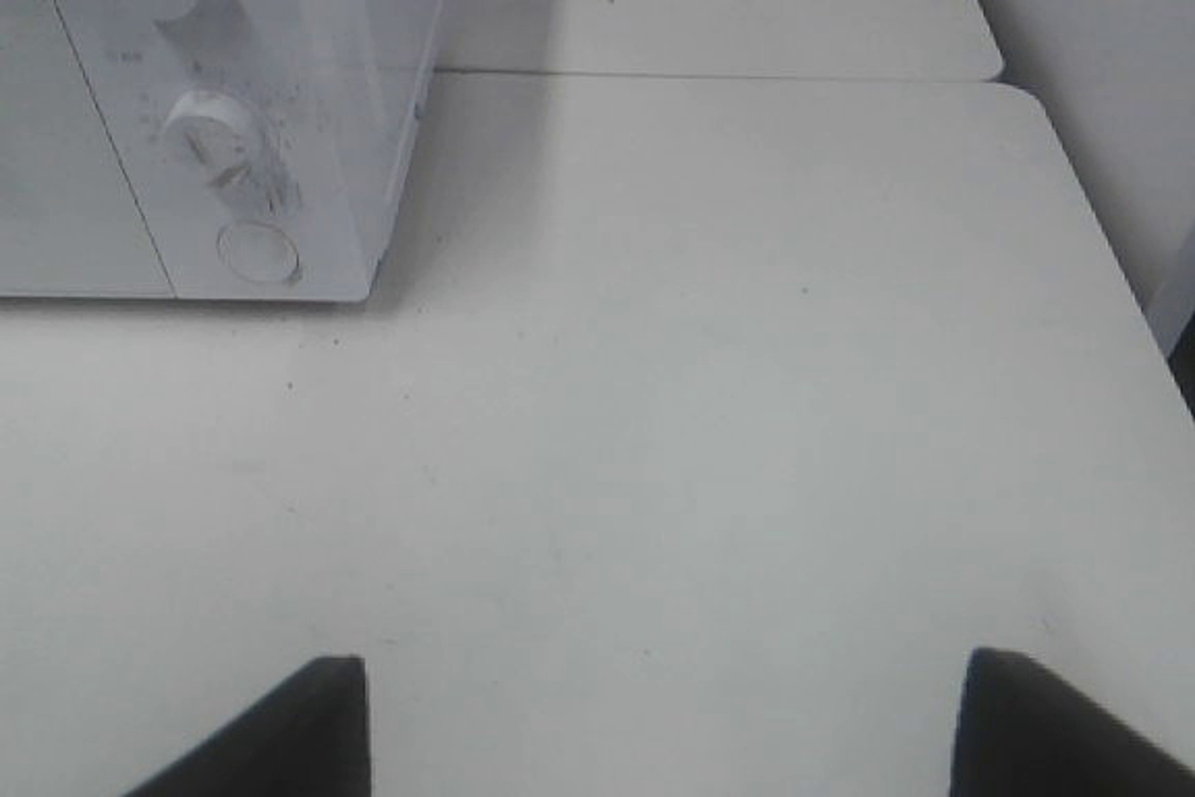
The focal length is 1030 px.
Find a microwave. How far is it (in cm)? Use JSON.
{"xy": [200, 146], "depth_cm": 42.5}
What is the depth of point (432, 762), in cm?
37.1
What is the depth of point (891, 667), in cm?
40.0
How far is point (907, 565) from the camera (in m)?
0.432
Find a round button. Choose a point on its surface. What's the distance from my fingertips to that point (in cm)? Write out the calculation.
Where the fingertips would meet: at (664, 726), depth: about 12.0 cm
Round button: at (256, 250), depth: about 48.4 cm
Forward = object depth - fingertip depth = 48.4 - 12.0 = 36.4 cm
Right of the fingertips: about -18.9 cm
Down from the fingertips: about -12.7 cm
Distance = sqrt(forward^2 + right^2 + down^2) = sqrt(36.4^2 + (-18.9)^2 + (-12.7)^2) = 42.9 cm
